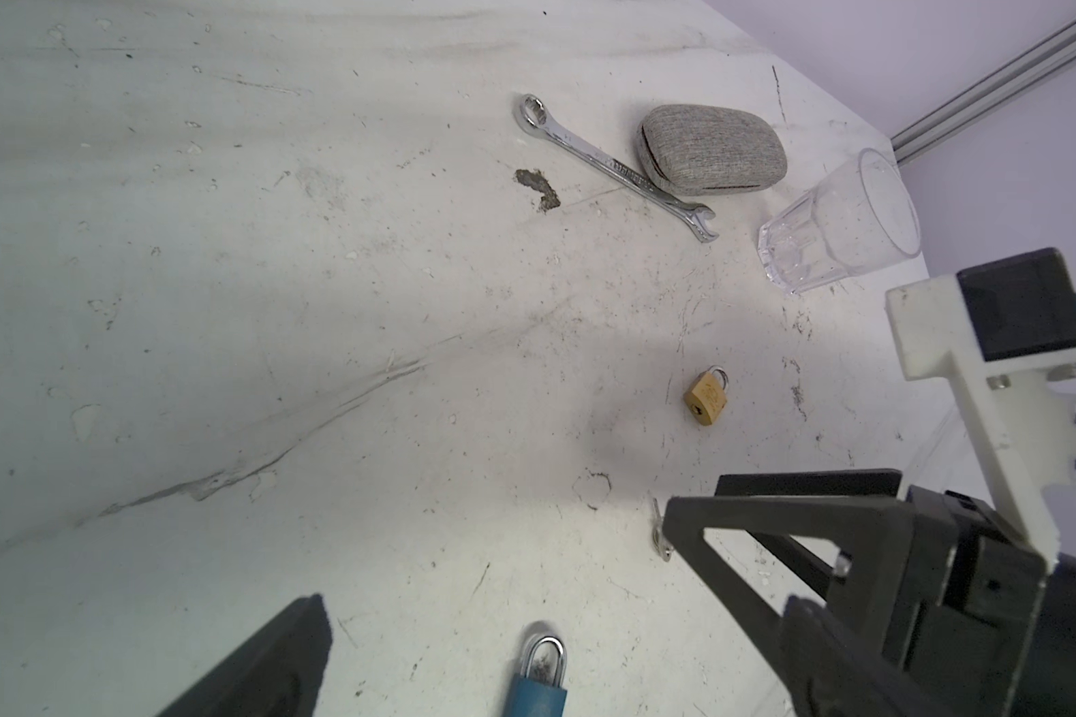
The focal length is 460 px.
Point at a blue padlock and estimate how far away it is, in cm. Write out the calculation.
Pixel: (532, 713)
Opposite edges: (510, 689), (564, 702)
Apparent size = sqrt((564 - 510)^2 + (702 - 689)^2) = 56 px
Actual size: about 2.4 cm
Distance = focal length * actual size / apparent size = 460 * 2.4 / 56 = 19.7 cm
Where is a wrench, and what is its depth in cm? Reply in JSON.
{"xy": [537, 120], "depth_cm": 29.1}
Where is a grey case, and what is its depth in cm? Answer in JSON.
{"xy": [709, 152], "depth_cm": 32.6}
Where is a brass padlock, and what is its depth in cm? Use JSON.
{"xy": [704, 398], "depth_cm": 29.4}
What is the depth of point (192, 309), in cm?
17.4
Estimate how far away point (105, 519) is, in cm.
14.8
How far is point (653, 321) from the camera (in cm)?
30.3
